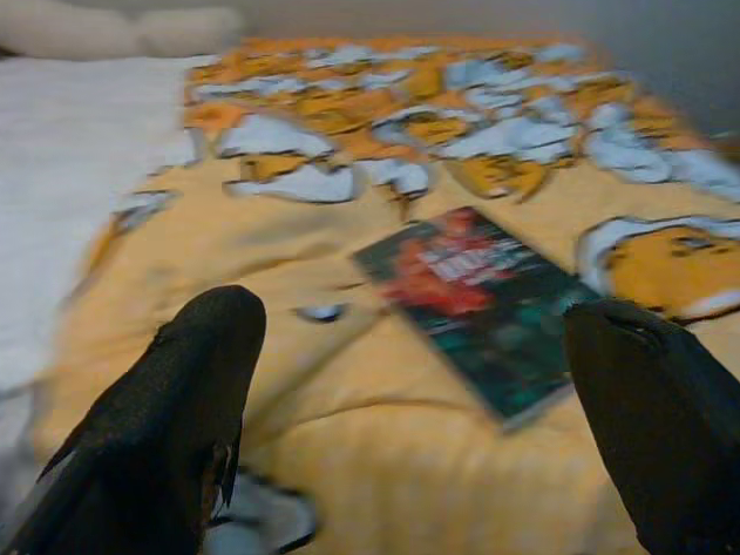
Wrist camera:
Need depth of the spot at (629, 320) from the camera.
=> About 8.0 centimetres
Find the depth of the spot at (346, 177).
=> About 52.3 centimetres
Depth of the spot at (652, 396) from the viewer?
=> About 7.1 centimetres
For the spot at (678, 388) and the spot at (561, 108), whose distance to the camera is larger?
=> The spot at (561, 108)
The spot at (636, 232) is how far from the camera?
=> About 43.4 centimetres
